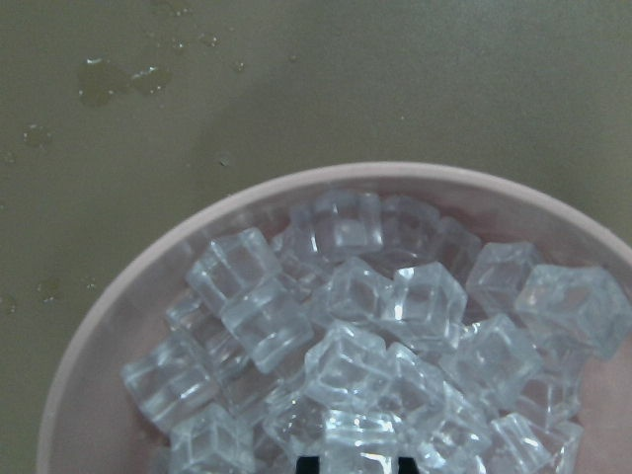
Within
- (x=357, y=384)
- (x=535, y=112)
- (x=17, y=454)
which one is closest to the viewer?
(x=357, y=384)

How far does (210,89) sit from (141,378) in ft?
0.413

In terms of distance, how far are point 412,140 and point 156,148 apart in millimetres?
118

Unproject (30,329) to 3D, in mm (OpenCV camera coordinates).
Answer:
(-143, 47, 227)

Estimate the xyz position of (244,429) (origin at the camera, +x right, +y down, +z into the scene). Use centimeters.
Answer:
(-2.7, 7.1, 16.8)

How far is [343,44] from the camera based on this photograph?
202mm

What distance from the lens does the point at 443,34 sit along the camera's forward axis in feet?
0.659

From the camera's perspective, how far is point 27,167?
0.699 ft

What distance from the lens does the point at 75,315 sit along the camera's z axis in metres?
0.225

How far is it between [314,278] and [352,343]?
0.084 feet

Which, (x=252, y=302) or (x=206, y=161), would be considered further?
(x=206, y=161)

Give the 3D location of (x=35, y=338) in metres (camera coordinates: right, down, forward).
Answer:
(-0.141, 0.051, 0.227)

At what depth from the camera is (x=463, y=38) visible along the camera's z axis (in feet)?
0.660

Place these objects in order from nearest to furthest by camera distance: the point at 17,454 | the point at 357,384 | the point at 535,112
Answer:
1. the point at 357,384
2. the point at 535,112
3. the point at 17,454

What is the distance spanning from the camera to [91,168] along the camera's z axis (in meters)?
0.213

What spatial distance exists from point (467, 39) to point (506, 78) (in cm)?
2.5

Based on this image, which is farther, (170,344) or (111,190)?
(111,190)

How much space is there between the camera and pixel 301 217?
155mm

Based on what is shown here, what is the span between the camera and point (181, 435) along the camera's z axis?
0.162m

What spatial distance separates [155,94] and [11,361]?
153 mm

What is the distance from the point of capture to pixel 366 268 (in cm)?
15.9

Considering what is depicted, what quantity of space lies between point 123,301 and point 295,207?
0.209 feet

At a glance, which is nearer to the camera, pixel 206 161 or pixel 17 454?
pixel 206 161
